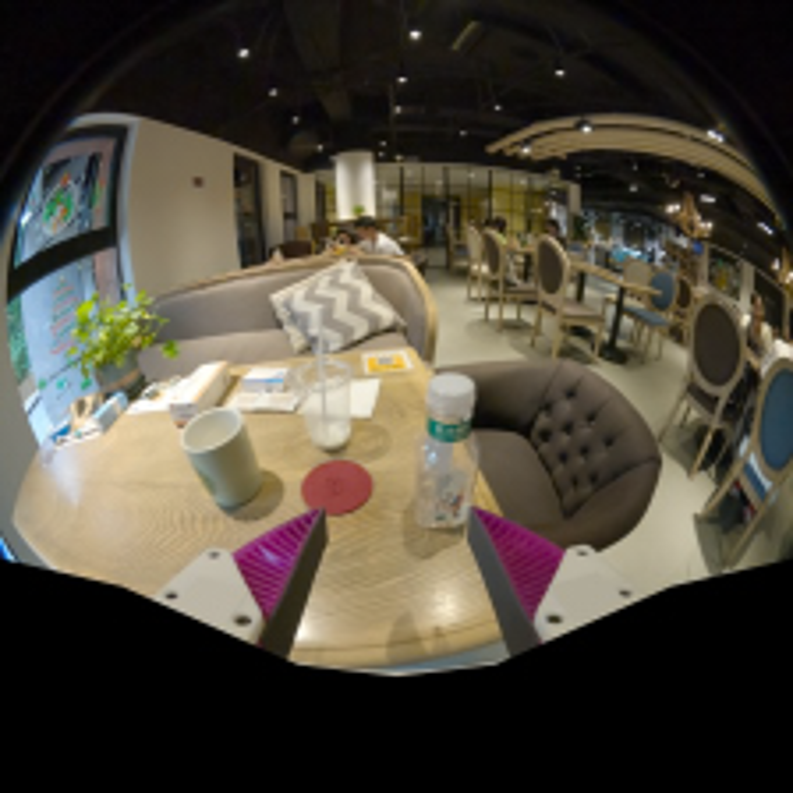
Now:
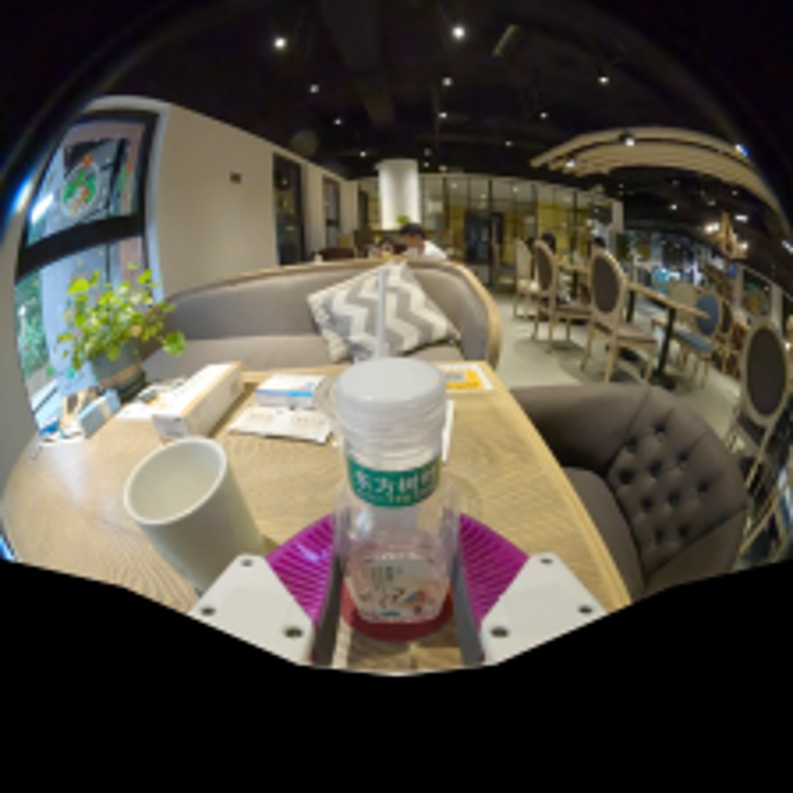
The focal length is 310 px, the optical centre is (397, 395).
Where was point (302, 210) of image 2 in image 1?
[261, 206]
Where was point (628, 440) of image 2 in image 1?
[543, 405]
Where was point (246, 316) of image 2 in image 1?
[215, 317]
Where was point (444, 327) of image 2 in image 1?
[390, 317]
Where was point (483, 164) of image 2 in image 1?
[438, 152]
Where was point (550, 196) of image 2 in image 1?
[507, 180]
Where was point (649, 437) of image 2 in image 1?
[561, 401]
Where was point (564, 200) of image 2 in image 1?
[520, 183]
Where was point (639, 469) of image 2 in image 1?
[554, 428]
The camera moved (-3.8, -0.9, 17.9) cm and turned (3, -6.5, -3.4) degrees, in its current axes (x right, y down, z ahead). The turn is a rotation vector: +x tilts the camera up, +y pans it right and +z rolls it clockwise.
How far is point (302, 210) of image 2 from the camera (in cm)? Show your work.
In image 1: (261, 206)
Lens distortion: too large to triangulate
Depth ≈ 378.8 cm
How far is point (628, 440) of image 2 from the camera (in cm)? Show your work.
In image 1: (543, 405)
Lens distortion: too large to triangulate
Depth ≈ 54.5 cm
